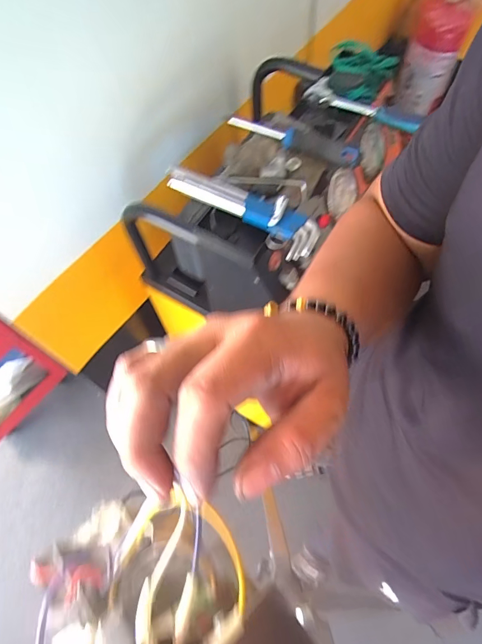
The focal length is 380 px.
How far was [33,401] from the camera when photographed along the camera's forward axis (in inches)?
52.38

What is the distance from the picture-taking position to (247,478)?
5.75 inches

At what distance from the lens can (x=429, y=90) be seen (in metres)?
1.249

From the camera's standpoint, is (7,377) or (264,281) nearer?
(264,281)

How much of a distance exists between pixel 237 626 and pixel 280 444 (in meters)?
0.093

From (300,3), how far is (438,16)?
490 mm

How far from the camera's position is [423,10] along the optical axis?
3.620 ft

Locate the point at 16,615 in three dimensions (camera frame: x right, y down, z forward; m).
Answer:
(-0.731, 0.956, 1.179)

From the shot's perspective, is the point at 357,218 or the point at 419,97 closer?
the point at 357,218

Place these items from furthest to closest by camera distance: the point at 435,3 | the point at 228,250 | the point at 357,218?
the point at 435,3 → the point at 228,250 → the point at 357,218

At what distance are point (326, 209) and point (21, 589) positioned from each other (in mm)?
1484

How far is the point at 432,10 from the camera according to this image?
1109mm

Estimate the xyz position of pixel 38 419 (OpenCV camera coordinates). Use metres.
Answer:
(-0.732, 0.361, 1.382)

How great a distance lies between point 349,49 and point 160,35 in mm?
314

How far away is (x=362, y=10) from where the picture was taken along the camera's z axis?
107.3 centimetres

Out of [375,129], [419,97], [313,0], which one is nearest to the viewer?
[375,129]

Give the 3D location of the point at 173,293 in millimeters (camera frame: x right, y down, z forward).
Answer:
(-128, -50, 742)

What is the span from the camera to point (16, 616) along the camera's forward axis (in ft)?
3.866

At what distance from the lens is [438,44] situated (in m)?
1.140

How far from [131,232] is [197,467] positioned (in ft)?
1.970

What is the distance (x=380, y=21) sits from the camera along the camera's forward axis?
1.153 m

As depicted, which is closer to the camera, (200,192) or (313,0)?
(200,192)
